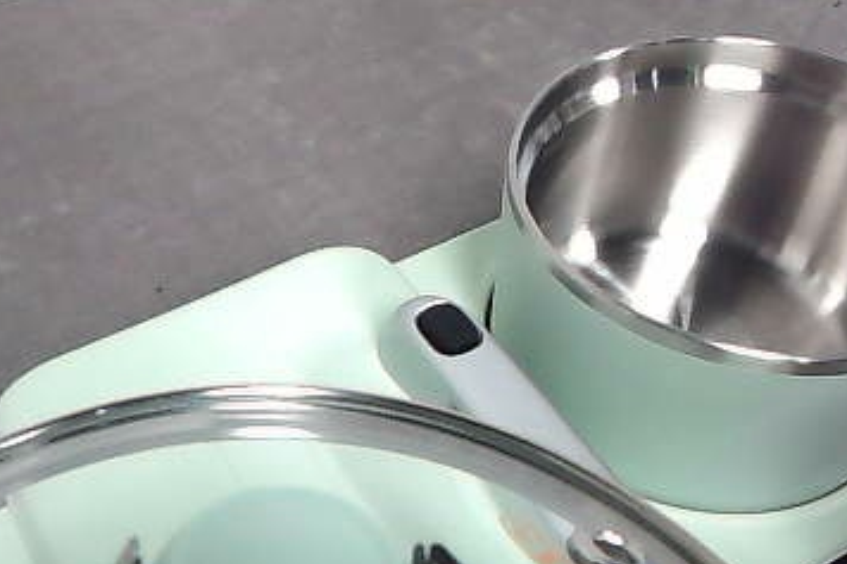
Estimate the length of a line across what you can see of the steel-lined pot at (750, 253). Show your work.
True span ≈ 17.3 cm
Opposite edges: (722, 39), (773, 507)
Apparent span = √((773 − 722)² + (507 − 39)²) = 471 px
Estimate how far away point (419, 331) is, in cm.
34.7
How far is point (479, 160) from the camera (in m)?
0.58
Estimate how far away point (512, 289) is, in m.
0.38
